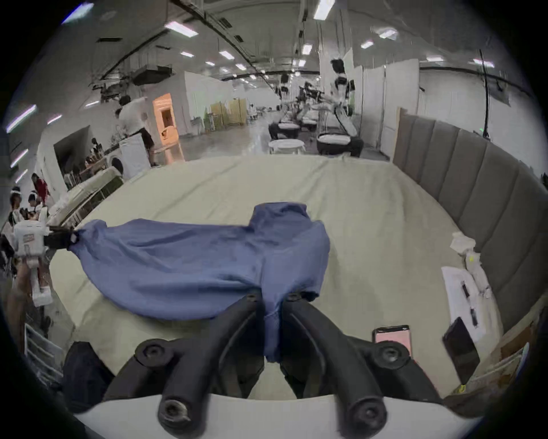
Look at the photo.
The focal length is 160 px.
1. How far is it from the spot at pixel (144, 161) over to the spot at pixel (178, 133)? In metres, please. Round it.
roughly 4.9m
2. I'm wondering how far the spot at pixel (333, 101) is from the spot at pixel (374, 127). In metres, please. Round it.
roughly 1.5m
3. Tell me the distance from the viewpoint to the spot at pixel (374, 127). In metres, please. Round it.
roughly 2.5m
